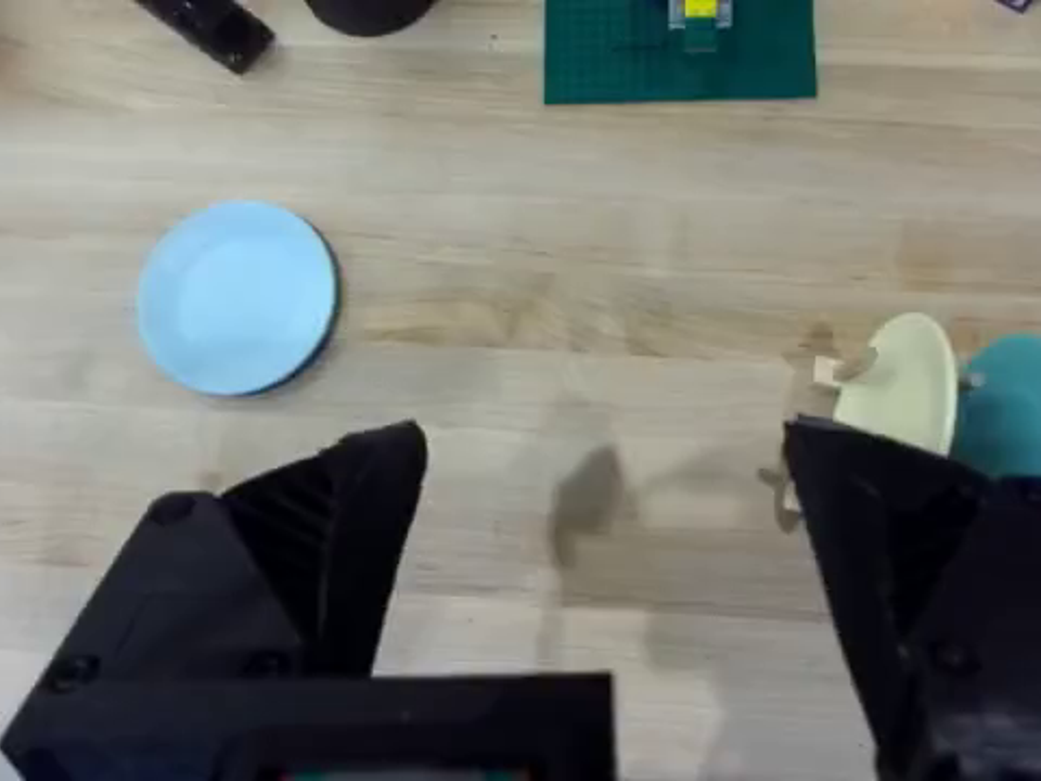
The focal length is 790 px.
* **the blue plate at <239, 280> measured width:** 11.7 centimetres
* **the blue plate at <239, 280> distance from viewpoint:** 45.9 centimetres
